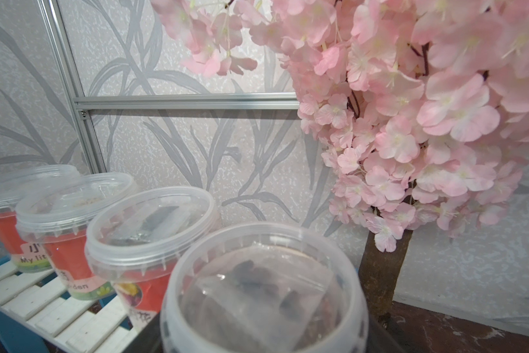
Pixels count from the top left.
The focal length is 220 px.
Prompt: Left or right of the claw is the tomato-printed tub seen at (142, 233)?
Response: left

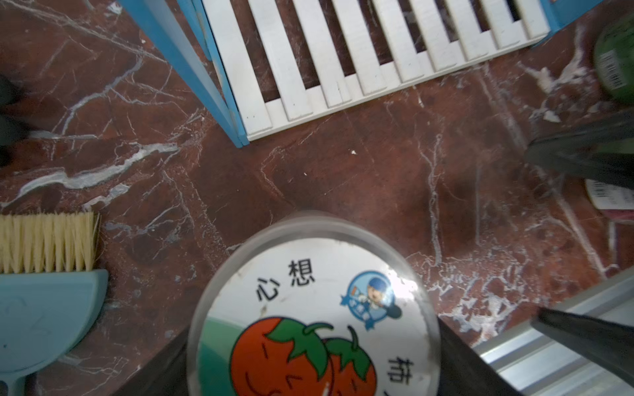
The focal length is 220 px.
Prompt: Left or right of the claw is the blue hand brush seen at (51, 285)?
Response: left

